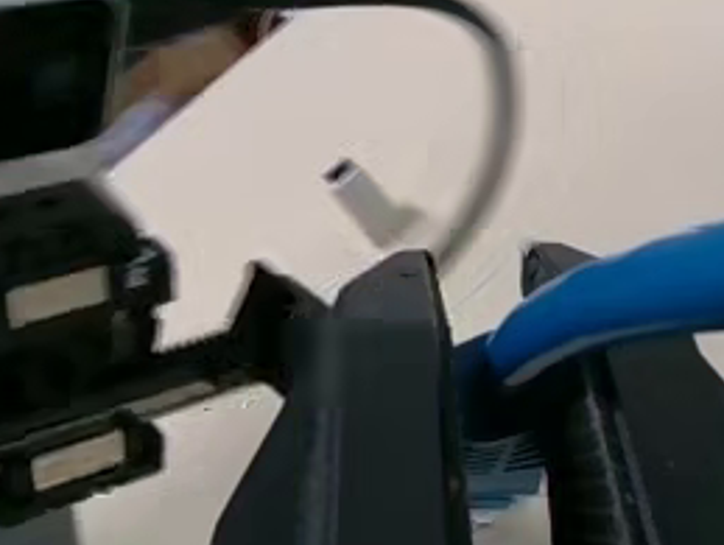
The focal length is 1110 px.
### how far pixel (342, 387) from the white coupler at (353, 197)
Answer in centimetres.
approximately 37.6 cm

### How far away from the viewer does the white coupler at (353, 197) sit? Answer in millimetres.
approximately 446 mm

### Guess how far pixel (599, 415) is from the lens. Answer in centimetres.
approximately 7.2 cm

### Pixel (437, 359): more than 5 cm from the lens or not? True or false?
true

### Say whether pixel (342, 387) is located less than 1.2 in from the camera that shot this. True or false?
false

